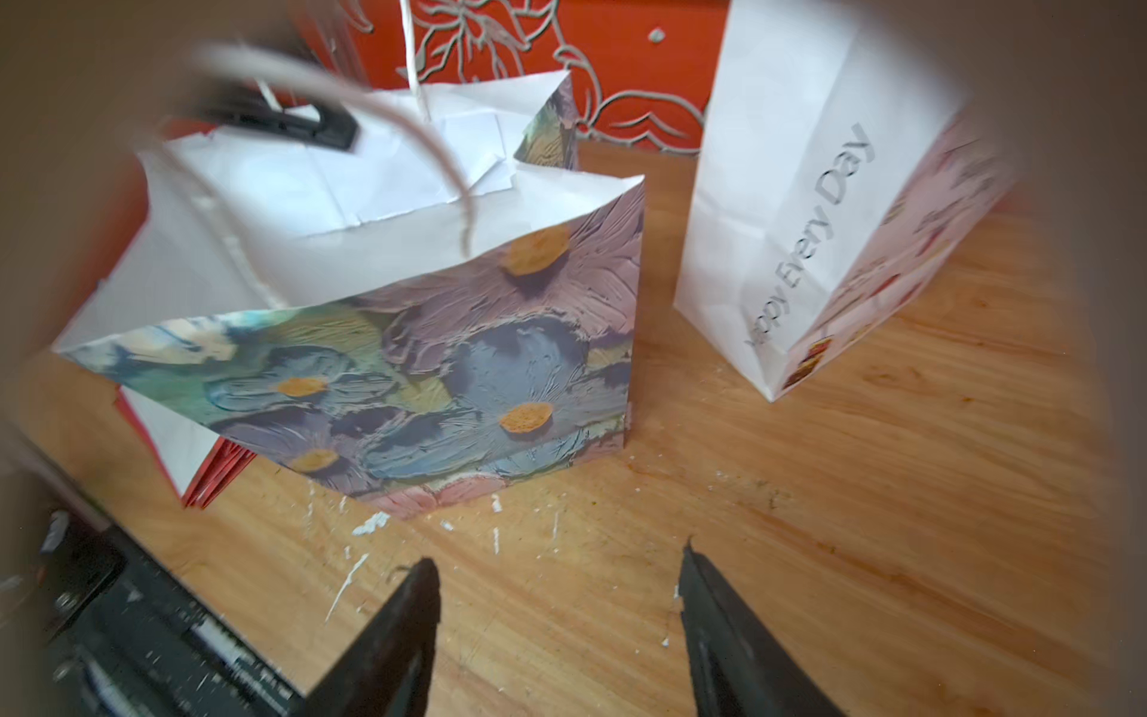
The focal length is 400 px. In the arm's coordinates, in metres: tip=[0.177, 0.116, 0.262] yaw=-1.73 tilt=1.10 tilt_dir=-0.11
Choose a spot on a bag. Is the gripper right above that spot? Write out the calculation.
Bag: at (434, 371)
Where the gripper would land: (593, 640)
Error right in the picture ~ -0.069 m
Error up in the picture ~ 0.092 m
Picture right, in the arm's axes = (cos(yaw), sin(yaw)) = (cos(-1.73), sin(-1.73)) = (-0.159, -0.987)
Picture up, in the arm's axes = (-sin(yaw), cos(yaw)) = (0.987, -0.159)
Move = error right * picture right + error up * picture up = -0.069 * (-0.159, -0.987) + 0.092 * (0.987, -0.159) = (0.102, 0.053) m
New position = tip + move = (0.177, 0.116) + (0.102, 0.053) = (0.279, 0.169) m
Distance to move = sqrt(0.102**2 + 0.053**2) = 0.115 m
Lined up (within 0.02 m)? 0.115 >= 0.02, so no
